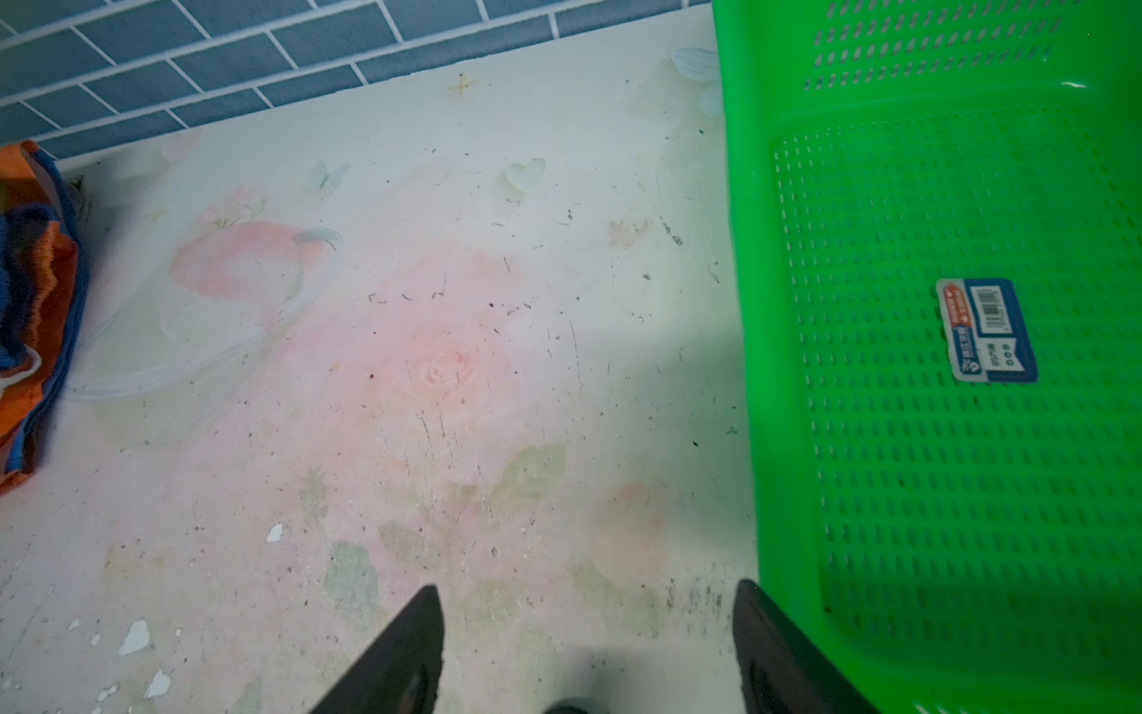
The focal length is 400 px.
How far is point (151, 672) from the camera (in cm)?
23.5
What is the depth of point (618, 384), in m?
0.240
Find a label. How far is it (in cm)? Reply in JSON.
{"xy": [989, 345], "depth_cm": 20.3}
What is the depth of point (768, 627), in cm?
7.6
